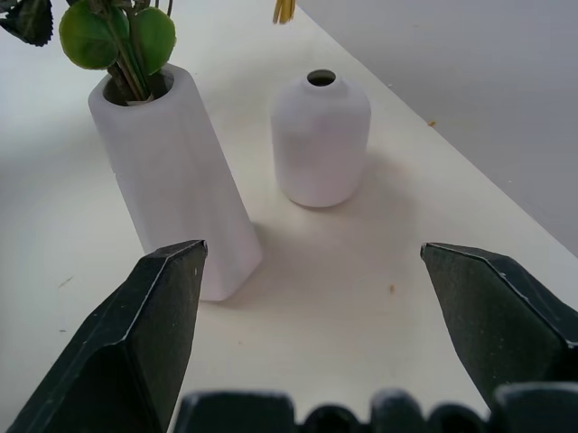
> Give an estimate of the overall length of the shorter vase at 320,135. [cm]
10.1
> Would a 20 cm slot accommodate the shorter vase at 320,135 widthwise? Yes or no?
yes
> I need to know which of the taller vase at 172,171 and the shorter vase at 320,135 is farther from the camera.
shorter vase
> The taller vase at 172,171 is how far from the shorter vase at 320,135 in cm?
10.8
